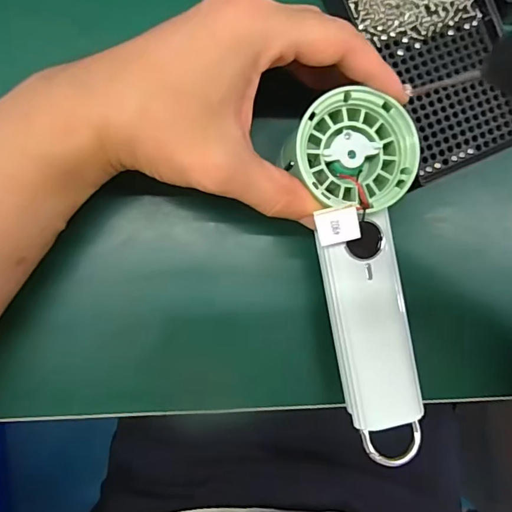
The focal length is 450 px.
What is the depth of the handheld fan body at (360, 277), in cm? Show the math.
Edges: (320, 95), (415, 454)
Physical size ≈ 19.3 cm
Size in pixels = sqrt((415 - 320)^2 + (454 - 95)^2) = 371 px
Depth = focal length * physical size / size in pixels = 450 * 19.3 / 371 = 23.4 cm
